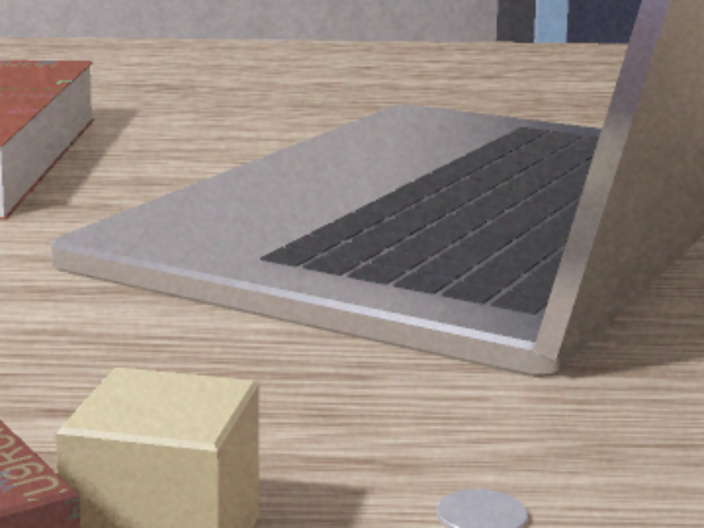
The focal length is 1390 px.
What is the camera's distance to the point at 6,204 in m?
0.621

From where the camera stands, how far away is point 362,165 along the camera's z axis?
0.671 meters

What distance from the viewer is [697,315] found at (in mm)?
519

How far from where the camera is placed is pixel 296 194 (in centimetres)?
62.0

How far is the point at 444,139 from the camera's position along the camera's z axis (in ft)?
2.375

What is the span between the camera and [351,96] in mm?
883

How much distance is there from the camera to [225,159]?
0.726 meters

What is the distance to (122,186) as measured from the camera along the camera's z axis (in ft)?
2.203

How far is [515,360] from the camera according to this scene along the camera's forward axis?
46.1cm
